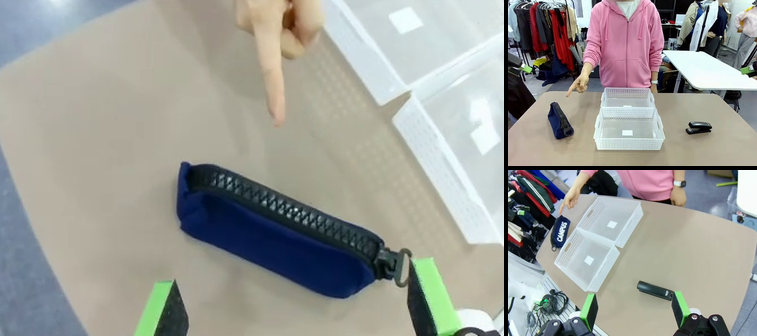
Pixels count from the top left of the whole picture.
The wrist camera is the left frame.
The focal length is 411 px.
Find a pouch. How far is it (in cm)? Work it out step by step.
Pixel: (280, 244)
Opposite edges: (177, 190), (382, 279)
Apparent size = sqrt((382 - 177)^2 + (279 - 190)^2) = 223 px
Actual size ≈ 21.3 cm
Distance from the camera = focal length * actual size / apparent size = 411 * 21.3 / 223 = 39.3 cm
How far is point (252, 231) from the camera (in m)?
0.413
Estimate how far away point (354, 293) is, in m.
0.402
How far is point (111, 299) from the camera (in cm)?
38.3
